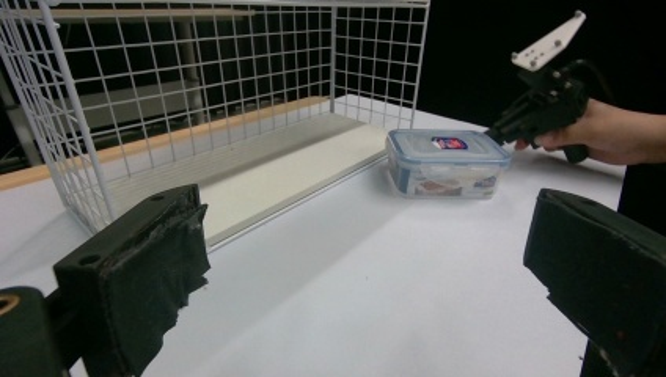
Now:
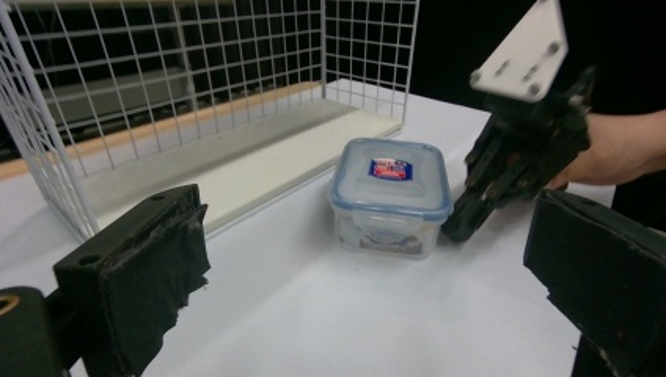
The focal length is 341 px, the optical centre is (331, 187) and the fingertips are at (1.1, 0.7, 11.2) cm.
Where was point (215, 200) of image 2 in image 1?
[229, 208]
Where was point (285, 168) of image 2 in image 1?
[296, 179]
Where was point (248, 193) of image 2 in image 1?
[261, 203]
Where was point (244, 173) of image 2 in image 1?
[256, 183]
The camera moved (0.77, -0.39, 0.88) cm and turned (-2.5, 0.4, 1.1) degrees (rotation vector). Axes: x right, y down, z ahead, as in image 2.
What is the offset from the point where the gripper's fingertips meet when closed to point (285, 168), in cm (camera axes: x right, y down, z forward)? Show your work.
In image 1: (296, 179)
Lens distortion: small
Without the rotation = (296, 179) rotated by (2.5, -0.4, -1.1) degrees = (293, 165)
Shift in x = 293 - 285 = 8 px, too small to triangulate
Depth ≈ 36.5 cm
Right of the camera = (x - centre x) · depth / focal length = (285 - 331) · 36.5 / 341 = -4.9 cm
Down from the camera = (y - centre y) · depth / focal length = (168 - 187) · 36.5 / 341 = -2.0 cm
From the fingertips = (right, down, depth) - fingertips = (-4.9, -2.0, 36.5) - (1.1, 0.7, 11.2) = (-6.0, -2.7, 25.3) cm
Between the fingers? no
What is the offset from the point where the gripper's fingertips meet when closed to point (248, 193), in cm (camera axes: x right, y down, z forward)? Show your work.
In image 1: (261, 203)
Lens distortion: small, but the shift is too small to rely on once the turn is undone
Depth ≈ 32.2 cm
Right of the camera = (x - centre x) · depth / focal length = (248 - 331) · 32.2 / 341 = -7.8 cm
Down from the camera = (y - centre y) · depth / focal length = (193 - 187) · 32.2 / 341 = 0.6 cm
From the fingertips = (right, down, depth) - fingertips = (-7.8, 0.6, 32.2) - (1.1, 0.7, 11.2) = (-8.9, -0.1, 21.0) cm
Between the fingers? no
